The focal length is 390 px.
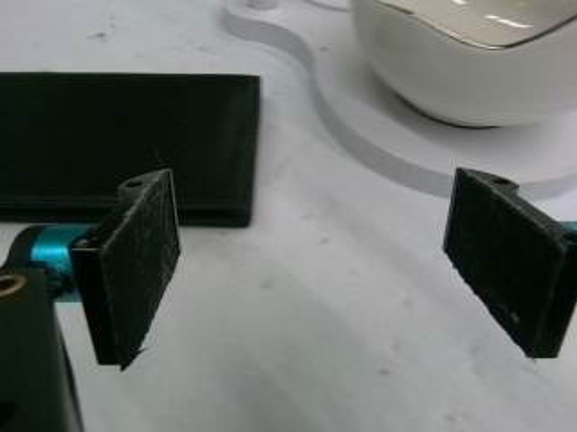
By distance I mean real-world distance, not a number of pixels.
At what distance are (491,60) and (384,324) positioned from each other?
10.6 cm

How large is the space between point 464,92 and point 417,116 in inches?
1.71

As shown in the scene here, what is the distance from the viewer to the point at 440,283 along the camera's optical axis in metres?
0.16

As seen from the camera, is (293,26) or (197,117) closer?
(197,117)

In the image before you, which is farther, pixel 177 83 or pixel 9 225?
pixel 177 83

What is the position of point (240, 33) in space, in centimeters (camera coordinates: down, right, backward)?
(-12.7, -3.3, -27.0)

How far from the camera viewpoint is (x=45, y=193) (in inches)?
6.40

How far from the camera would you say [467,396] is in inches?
5.34

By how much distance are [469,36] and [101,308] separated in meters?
0.23

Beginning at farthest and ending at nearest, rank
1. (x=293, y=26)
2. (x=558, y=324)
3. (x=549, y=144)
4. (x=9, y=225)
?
(x=293, y=26), (x=549, y=144), (x=9, y=225), (x=558, y=324)

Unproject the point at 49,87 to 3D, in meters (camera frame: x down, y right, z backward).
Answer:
(-0.068, -0.126, -0.202)

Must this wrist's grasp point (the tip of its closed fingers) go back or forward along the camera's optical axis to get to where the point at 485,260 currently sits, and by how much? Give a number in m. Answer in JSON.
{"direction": "back", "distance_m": 0.018}

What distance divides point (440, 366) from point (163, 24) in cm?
28.0

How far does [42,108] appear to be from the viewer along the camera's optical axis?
0.19 metres

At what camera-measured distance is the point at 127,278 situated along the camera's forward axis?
79 mm

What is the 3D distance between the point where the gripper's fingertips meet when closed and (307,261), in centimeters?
5.5

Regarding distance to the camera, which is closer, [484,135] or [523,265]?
[523,265]

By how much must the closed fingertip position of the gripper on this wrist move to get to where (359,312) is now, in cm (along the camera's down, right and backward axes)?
(3.1, 2.1, -4.1)

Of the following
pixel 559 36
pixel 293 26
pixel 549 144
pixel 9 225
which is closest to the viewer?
pixel 559 36

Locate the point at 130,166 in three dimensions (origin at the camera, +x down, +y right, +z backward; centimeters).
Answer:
(-2.2, -7.0, -17.1)

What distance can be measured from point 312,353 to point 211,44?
217mm

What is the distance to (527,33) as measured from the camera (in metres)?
0.22

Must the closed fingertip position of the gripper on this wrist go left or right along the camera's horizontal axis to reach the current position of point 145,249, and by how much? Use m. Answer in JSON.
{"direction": "left", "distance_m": 0.039}

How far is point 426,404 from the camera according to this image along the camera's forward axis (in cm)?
13.4

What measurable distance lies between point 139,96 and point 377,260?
0.14 m

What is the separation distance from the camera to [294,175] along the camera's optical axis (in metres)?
0.20

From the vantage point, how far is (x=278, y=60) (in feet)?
0.84
